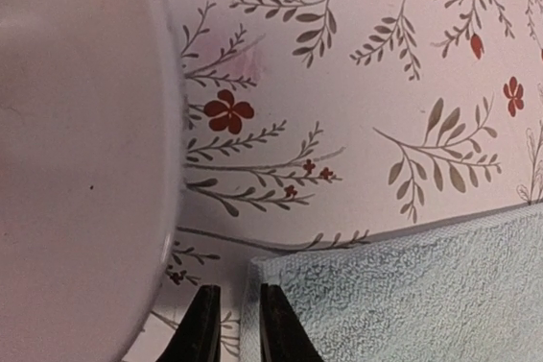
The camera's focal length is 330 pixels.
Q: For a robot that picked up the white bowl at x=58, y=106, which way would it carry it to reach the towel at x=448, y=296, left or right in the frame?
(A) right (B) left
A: A
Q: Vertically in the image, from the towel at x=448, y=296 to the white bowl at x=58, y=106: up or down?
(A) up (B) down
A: A
